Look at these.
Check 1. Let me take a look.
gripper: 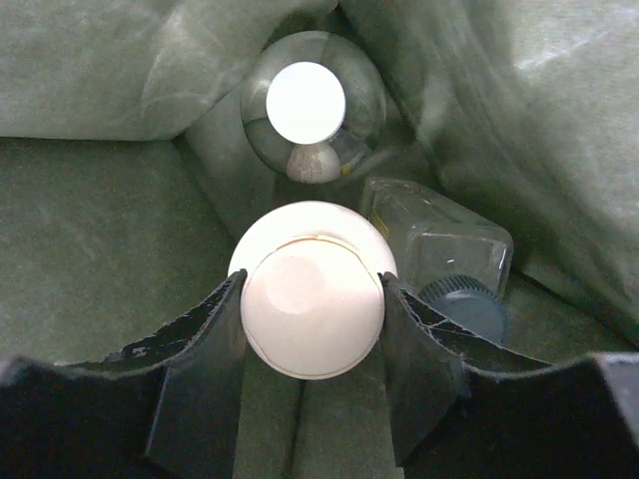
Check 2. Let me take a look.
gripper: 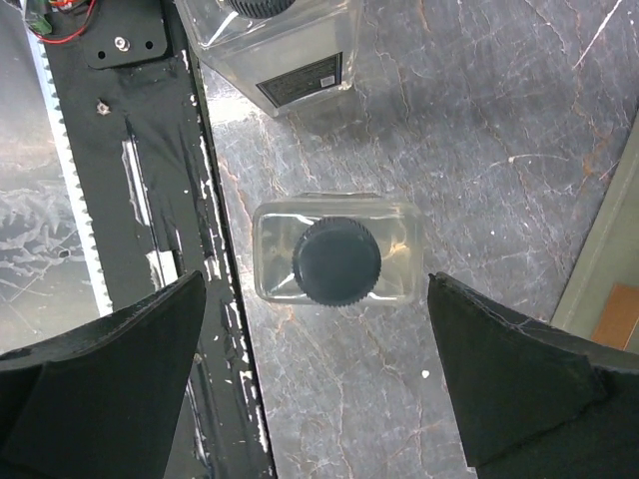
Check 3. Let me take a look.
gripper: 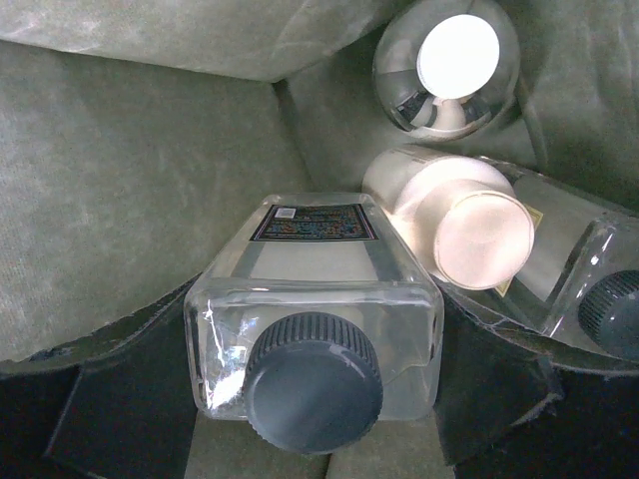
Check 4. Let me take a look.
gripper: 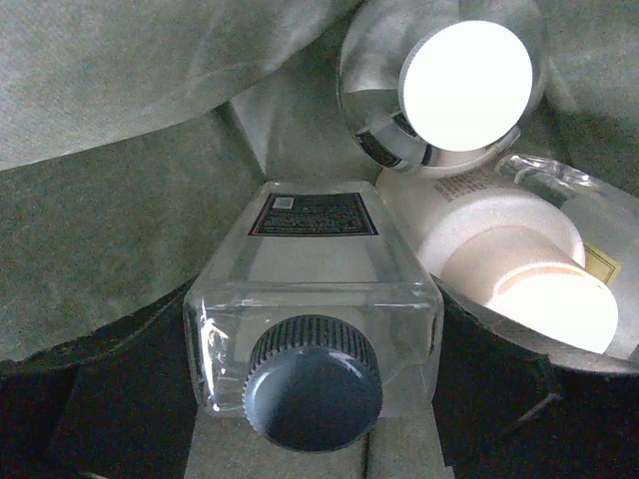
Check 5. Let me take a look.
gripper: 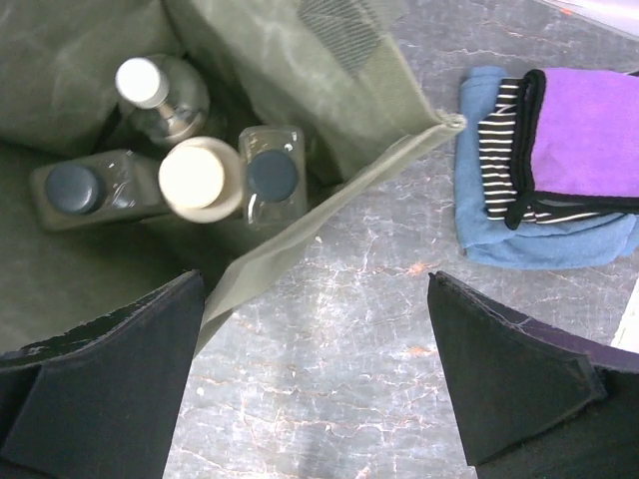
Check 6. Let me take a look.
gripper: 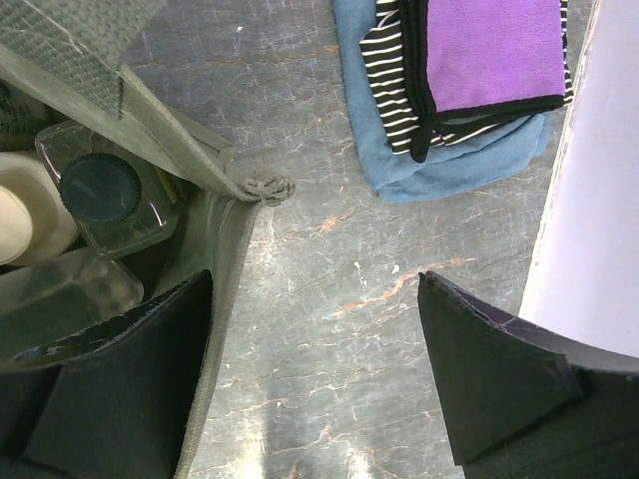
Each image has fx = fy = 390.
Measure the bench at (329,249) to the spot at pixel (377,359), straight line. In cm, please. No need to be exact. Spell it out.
Fifteen centimetres.
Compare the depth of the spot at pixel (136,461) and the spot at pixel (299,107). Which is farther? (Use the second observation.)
The spot at pixel (299,107).
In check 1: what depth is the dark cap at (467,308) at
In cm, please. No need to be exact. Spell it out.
Fifteen centimetres.
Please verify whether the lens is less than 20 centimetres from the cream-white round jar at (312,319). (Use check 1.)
Yes.
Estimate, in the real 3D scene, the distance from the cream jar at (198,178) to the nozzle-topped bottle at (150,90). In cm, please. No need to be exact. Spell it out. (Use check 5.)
Seven centimetres.
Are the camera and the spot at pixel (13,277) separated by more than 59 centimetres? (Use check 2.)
No.
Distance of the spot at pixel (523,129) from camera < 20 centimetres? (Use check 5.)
No.
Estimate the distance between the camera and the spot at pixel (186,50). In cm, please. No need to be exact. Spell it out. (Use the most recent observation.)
Thirty-four centimetres.
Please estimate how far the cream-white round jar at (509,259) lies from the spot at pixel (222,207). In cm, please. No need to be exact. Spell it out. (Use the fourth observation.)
Fourteen centimetres.
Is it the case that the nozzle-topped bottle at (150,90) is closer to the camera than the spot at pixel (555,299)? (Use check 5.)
Yes.
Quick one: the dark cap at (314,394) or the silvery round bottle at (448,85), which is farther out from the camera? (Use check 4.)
The silvery round bottle.
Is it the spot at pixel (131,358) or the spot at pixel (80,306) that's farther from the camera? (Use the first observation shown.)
The spot at pixel (80,306).
